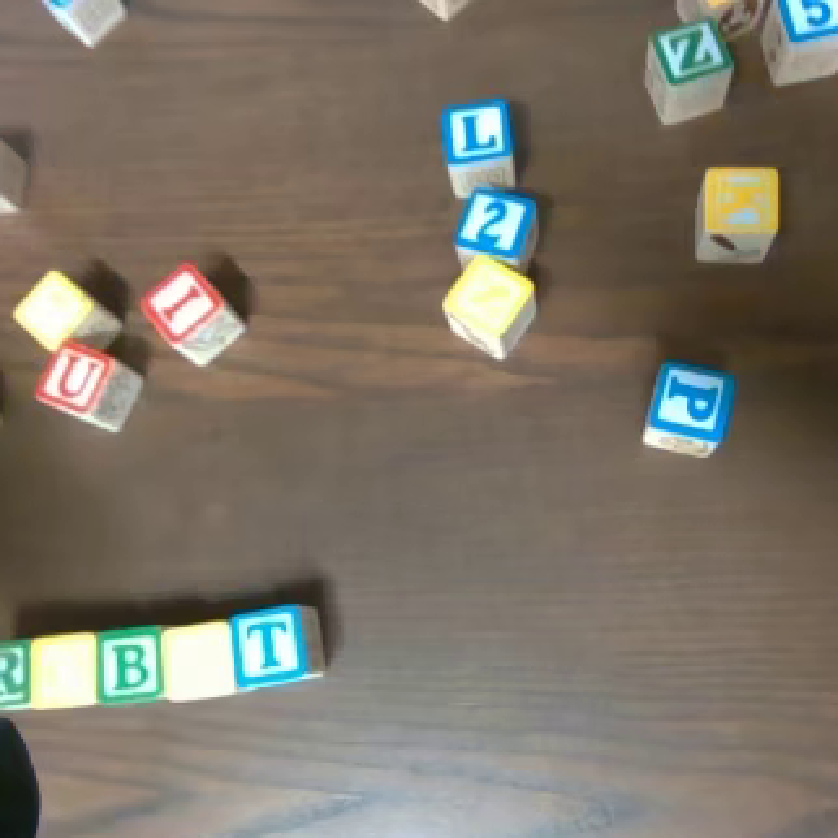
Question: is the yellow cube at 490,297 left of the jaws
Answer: no

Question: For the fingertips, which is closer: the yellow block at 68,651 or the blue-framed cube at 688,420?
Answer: the blue-framed cube

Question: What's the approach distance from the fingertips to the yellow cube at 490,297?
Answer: 290 mm

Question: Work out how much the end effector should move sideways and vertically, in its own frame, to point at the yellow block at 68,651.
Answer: left 160 mm, down 151 mm

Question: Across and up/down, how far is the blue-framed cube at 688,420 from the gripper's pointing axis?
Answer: right 99 mm, down 54 mm

